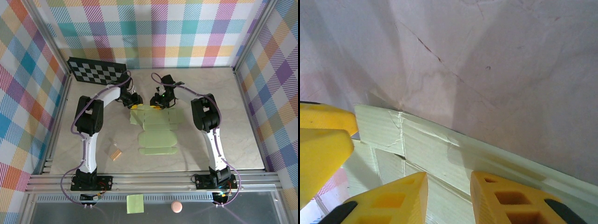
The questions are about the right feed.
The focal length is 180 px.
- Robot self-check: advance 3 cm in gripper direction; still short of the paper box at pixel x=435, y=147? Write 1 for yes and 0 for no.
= 0
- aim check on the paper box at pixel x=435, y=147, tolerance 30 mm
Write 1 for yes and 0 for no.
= 1
